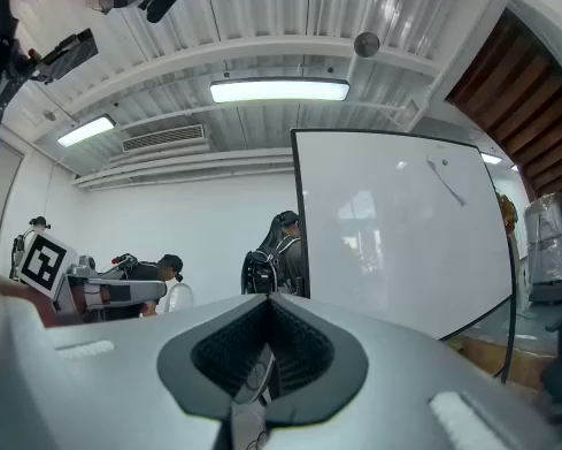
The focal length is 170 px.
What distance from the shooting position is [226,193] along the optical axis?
8.852ft

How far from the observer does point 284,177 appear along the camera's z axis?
2773 mm

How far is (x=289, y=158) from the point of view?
2333mm

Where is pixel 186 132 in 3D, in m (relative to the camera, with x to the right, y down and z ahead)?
(-1.254, -1.220, 1.935)

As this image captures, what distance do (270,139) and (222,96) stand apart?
1.283m

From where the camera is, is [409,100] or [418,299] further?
[409,100]

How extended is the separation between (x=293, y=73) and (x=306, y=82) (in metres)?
0.408

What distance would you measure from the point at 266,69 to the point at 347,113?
119.3 cm

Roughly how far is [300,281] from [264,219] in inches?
81.80

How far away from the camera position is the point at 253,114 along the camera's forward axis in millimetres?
1987

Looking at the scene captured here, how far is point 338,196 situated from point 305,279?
313mm

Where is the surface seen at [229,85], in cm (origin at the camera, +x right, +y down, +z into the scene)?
(-43.1, -119.1, 118.2)

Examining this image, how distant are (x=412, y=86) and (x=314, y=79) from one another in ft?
4.302

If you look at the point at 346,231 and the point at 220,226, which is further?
the point at 220,226

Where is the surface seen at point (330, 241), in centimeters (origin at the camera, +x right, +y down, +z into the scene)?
(16.6, 5.5, 57.7)

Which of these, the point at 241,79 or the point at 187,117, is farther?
the point at 187,117

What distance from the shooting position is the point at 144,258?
7.731ft

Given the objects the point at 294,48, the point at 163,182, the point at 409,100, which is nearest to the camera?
the point at 294,48

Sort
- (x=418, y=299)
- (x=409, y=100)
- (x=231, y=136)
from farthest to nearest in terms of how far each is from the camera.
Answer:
(x=231, y=136), (x=409, y=100), (x=418, y=299)

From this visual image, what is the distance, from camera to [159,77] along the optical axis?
1.238 meters

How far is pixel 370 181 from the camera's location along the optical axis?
0.633 metres

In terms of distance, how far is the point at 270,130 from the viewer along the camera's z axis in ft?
7.550

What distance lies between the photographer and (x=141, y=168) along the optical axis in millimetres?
2298
